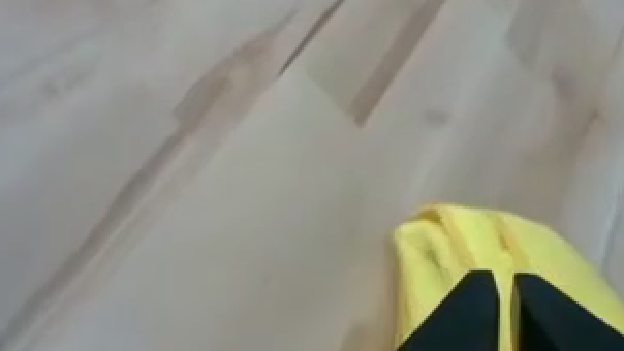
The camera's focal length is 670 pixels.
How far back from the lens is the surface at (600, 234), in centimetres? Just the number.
39
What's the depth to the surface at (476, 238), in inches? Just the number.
12
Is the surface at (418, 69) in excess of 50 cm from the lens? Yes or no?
No.
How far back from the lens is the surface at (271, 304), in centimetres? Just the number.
26
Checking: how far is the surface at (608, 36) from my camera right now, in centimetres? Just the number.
48
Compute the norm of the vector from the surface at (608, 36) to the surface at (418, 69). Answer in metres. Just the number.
0.22
